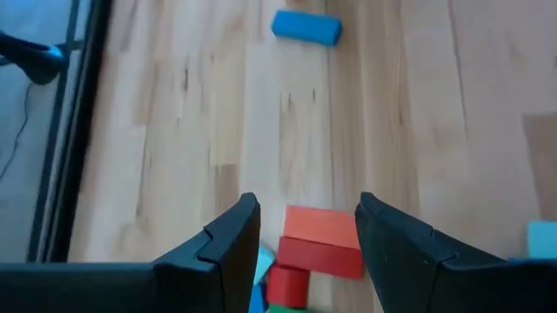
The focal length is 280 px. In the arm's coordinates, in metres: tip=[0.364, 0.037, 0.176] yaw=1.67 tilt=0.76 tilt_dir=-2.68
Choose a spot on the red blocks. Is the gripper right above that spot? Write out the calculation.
Red blocks: pixel (321, 239)
Spot straight below the gripper: (348, 237)
Gap right in the image ≈ -0.023 m
Gap up in the image ≈ -0.001 m
Image right, in the arm's axes = (cos(yaw), sin(yaw)) = (cos(1.67), sin(1.67)) = (-0.099, 0.995)
Image up, in the arm's axes = (-sin(yaw), cos(yaw)) = (-0.995, -0.099)
Move = gap right * image right + gap up * image up = -0.023 * (-0.099, 0.995) + (-0.001) * (-0.995, -0.099) = (0.003, -0.023) m
New position = tip + move = (0.364, 0.037) + (0.003, -0.023) = (0.367, 0.014) m
Length of the move = sqrt(0.003^2 + (-0.023)^2) = 0.023 m
Lined up (within 0.02 m)? 0.023 >= 0.02, so no
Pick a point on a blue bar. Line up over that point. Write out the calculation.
Blue bar: pixel (305, 27)
Spot straight below the gripper: (348, 237)
Gap right in the image ≈ -0.026 m
Gap up in the image ≈ 0.218 m
Image right, in the arm's axes = (cos(yaw), sin(yaw)) = (cos(1.67), sin(1.67)) = (-0.099, 0.995)
Image up, in the arm's axes = (-sin(yaw), cos(yaw)) = (-0.995, -0.099)
Move = gap right * image right + gap up * image up = -0.026 * (-0.099, 0.995) + 0.218 * (-0.995, -0.099) = (-0.214, -0.047) m
New position = tip + move = (0.364, 0.037) + (-0.214, -0.047) = (0.150, -0.010) m
Length of the move = sqrt((-0.214)^2 + (-0.047)^2) = 0.219 m
Lined up already (within 0.02 m)? 0.219 >= 0.02, so no
